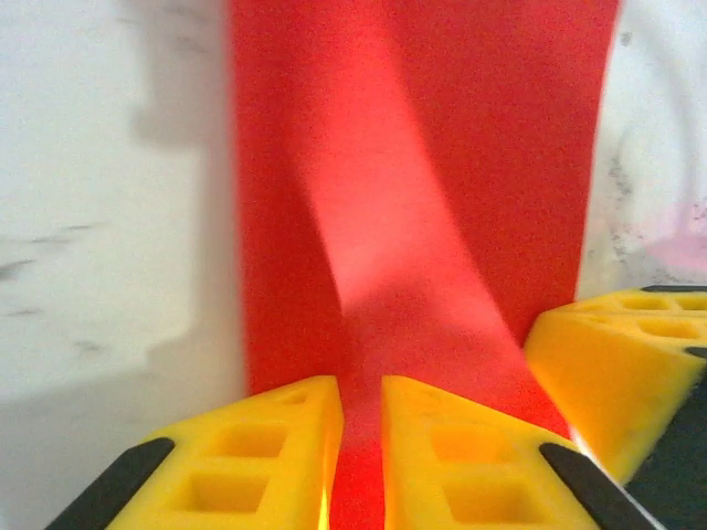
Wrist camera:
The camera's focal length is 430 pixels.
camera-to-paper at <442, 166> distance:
9.2 cm.
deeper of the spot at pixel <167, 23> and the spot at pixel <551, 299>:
The spot at pixel <551, 299>.
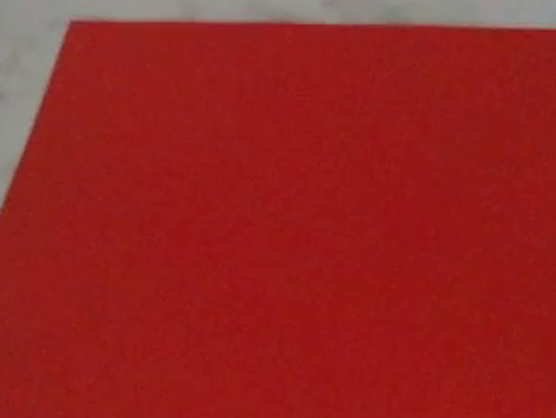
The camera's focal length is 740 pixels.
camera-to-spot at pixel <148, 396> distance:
20.5 cm.
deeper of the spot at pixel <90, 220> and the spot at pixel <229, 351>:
The spot at pixel <90, 220>.
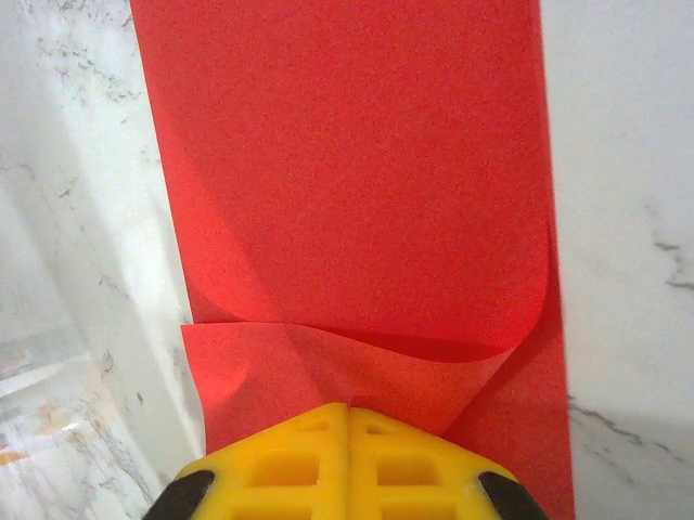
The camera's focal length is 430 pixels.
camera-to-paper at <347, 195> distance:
8.2 cm.
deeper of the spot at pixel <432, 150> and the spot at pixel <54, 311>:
The spot at pixel <54, 311>.
